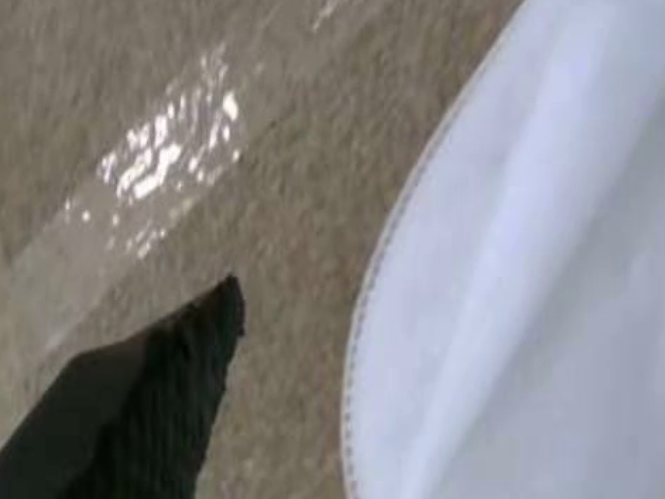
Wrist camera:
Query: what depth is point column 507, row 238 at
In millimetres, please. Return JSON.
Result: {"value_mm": 188}
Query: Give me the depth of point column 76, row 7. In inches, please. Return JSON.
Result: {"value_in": 12.9}
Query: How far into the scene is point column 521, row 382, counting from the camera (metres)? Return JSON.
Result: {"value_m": 0.180}
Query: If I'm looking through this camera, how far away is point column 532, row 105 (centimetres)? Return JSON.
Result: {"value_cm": 18.9}
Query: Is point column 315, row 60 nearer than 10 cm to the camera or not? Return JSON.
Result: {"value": false}
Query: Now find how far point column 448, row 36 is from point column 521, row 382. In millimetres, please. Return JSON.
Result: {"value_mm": 85}
